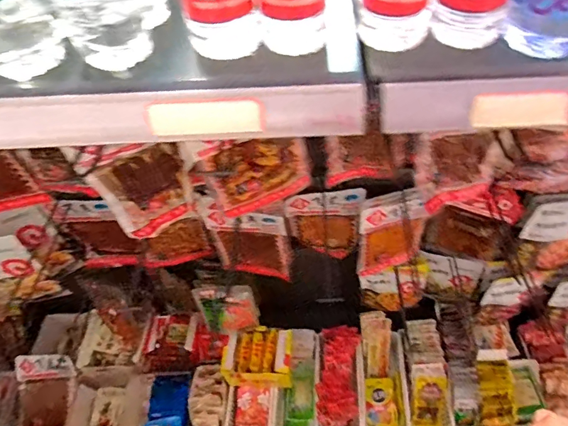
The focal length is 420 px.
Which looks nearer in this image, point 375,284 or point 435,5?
point 435,5

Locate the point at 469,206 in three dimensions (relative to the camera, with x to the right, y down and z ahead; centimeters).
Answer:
(39.9, -1.4, 86.7)

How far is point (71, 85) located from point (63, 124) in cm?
3.6

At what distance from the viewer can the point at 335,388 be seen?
1.137 meters

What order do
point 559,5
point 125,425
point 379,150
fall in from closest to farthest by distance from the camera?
1. point 559,5
2. point 379,150
3. point 125,425

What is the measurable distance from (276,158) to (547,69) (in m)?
0.409

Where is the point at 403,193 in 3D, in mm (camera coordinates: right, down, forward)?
(235, -38, 800)

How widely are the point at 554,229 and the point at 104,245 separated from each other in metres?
1.026

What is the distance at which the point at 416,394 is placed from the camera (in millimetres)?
1129

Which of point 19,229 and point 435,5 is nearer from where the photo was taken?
point 435,5

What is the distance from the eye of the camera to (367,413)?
3.775ft

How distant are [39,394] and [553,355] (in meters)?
1.477

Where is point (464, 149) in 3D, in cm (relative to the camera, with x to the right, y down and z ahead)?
(27.5, -9.6, 61.4)

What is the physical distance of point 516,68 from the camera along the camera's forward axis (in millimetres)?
370

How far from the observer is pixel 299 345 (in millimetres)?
1241

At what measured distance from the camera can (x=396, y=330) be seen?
1.219m

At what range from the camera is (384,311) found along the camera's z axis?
46.75 inches

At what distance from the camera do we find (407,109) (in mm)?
366

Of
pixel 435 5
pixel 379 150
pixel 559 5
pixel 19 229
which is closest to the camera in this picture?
pixel 559 5

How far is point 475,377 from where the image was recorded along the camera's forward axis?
1.074 meters

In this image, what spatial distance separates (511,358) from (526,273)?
13.60 inches

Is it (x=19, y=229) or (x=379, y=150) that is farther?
(x=19, y=229)

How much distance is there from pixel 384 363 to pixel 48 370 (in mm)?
967
